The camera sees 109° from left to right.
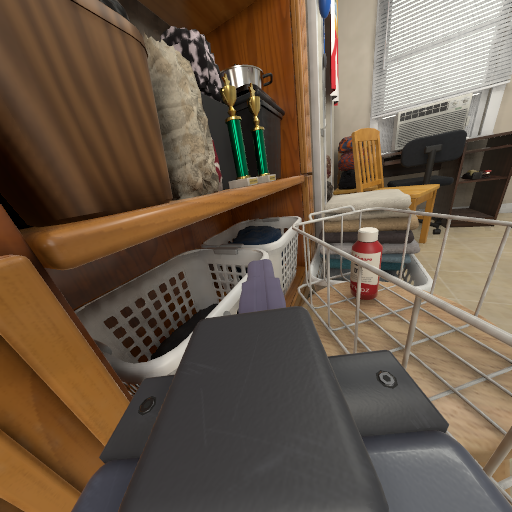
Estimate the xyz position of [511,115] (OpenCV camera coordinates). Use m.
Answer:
(2.230, -1.227, 1.574)

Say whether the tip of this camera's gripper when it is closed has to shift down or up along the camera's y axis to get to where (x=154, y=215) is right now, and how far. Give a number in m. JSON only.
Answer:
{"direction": "up", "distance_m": 0.059}

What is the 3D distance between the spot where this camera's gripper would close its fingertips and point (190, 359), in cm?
13.2

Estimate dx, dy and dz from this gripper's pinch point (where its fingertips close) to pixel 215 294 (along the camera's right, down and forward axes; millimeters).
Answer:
(-181, 157, 619)

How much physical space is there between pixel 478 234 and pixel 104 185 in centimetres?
239.0

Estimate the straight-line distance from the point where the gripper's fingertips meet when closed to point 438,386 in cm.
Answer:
25.3

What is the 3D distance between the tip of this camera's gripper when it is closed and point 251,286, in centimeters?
4.7

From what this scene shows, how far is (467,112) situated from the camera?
157.3cm

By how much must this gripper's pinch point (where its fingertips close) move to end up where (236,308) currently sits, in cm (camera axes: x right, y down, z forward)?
(-5.1, 11.6, 26.8)

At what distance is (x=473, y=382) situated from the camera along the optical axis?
205 mm

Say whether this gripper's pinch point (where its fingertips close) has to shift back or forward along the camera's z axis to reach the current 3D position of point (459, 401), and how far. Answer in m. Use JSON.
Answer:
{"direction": "forward", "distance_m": 0.025}

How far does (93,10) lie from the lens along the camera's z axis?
0.185 m

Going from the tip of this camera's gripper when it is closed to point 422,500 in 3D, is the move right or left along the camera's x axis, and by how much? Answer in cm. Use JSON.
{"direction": "right", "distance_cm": 2.3}

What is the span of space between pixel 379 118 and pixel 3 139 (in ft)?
8.986

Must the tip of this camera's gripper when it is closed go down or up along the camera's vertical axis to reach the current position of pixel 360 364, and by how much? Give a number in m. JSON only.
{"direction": "down", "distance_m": 0.021}

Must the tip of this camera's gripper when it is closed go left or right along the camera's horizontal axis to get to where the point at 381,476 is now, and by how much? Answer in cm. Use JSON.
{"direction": "right", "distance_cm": 1.9}

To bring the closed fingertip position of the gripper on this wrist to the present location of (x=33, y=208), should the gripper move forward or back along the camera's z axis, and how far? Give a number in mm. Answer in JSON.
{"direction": "forward", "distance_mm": 38}

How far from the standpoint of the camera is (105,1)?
36.2 cm

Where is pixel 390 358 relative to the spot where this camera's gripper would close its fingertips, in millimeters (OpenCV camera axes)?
(35, 19, -115)

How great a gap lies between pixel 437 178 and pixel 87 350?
2.261 m
